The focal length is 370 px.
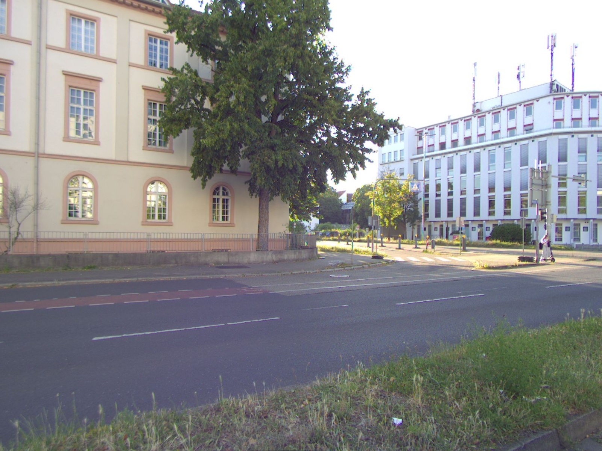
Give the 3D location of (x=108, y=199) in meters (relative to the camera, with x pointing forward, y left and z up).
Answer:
(18.21, 9.58, 1.24)

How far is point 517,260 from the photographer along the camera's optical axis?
65.6 ft

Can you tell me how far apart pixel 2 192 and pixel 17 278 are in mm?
7451

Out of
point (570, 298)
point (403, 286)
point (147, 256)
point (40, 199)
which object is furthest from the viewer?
point (40, 199)

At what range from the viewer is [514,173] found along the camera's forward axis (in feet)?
191

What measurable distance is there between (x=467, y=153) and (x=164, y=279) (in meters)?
63.2

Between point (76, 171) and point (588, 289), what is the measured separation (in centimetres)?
2033

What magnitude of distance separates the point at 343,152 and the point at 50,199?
46.6 feet

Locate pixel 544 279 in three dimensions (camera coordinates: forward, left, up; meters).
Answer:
(12.53, -8.07, -1.71)

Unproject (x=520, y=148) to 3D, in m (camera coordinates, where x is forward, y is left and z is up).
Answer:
(57.68, -33.53, 11.28)

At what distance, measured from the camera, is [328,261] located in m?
19.1

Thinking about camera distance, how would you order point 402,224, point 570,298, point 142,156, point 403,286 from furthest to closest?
point 402,224, point 142,156, point 403,286, point 570,298

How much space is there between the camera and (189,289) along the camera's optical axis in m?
9.66

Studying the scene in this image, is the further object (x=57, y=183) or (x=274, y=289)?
(x=57, y=183)

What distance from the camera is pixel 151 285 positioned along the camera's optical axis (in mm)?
10472

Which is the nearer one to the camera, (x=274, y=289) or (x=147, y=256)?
(x=274, y=289)

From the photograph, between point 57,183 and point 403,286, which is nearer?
point 403,286

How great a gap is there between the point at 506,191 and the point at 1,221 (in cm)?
6316

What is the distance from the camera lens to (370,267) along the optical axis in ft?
57.8

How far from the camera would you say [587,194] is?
176ft

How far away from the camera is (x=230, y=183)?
21514mm

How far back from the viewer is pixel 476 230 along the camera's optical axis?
64.1 meters

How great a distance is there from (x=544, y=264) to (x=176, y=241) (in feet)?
61.4
